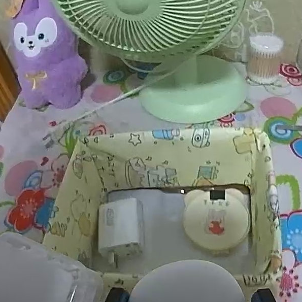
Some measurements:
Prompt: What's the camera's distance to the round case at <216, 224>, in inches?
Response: 12.7

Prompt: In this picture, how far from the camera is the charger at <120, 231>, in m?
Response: 0.317

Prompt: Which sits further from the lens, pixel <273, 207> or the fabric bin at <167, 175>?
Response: fabric bin at <167, 175>

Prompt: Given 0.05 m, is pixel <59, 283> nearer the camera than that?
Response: No

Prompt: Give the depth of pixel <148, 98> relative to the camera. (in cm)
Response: 50.0

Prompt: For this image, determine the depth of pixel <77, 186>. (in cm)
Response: 30.7

